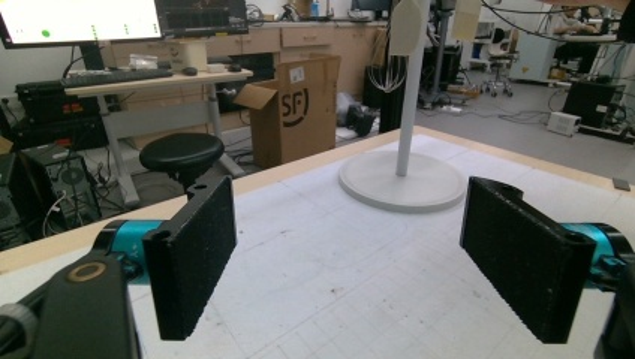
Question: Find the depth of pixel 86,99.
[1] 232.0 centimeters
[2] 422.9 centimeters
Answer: [1]

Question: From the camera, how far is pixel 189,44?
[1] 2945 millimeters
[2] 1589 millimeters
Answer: [2]

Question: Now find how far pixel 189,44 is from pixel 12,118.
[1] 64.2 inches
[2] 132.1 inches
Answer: [1]

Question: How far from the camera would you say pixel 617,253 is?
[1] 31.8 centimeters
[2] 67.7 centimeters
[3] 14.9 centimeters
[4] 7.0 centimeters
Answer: [4]

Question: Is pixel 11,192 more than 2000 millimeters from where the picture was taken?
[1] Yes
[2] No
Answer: [2]

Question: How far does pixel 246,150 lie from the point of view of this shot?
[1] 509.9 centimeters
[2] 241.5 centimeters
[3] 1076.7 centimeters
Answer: [2]

